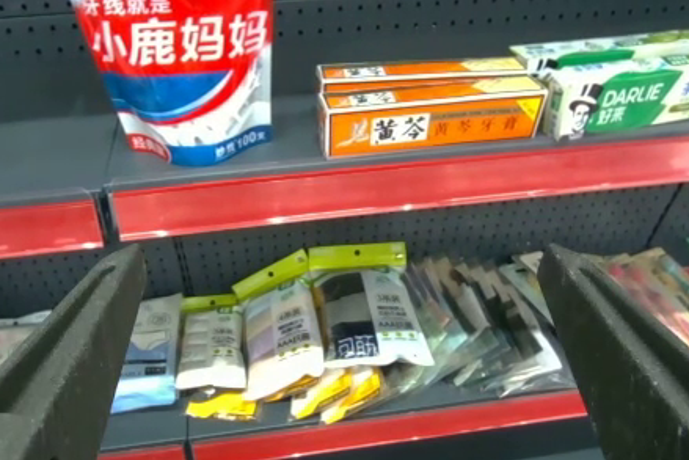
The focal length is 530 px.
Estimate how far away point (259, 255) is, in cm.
88.2
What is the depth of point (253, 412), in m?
0.729
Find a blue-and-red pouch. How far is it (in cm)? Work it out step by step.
Position in the image: (176, 69)
Opposite edges: (104, 82), (270, 82)
Apparent span = 270 - 104 = 166 px
True span ≈ 12.8 cm
Depth = focal length * true span / apparent span = 530 * 12.8 / 166 = 40.9 cm
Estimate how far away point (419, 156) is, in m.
0.433
